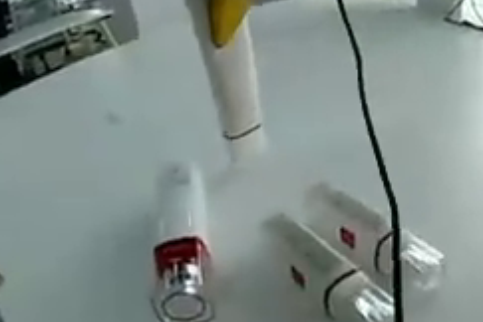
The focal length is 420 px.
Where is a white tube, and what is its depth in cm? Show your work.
Pixel: (233, 68)
Endpoints: (206, 69), (252, 56)
Apparent size = √((252 − 206)² + (69 − 56)²) = 48 px
Actual size ≈ 4.1 cm
Depth = focal length × actual size / apparent size = 420 × 4.1 / 48 = 35.9 cm
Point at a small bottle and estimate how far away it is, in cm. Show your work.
Pixel: (338, 287)
Endpoints: (313, 296), (345, 258)
Apparent size = √((345 − 313)² + (296 − 258)²) = 50 px
Actual size ≈ 3.1 cm
Depth = focal length × actual size / apparent size = 420 × 3.1 / 50 = 26.0 cm
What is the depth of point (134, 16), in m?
2.444
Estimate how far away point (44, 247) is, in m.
0.369
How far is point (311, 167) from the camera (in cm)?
40.6
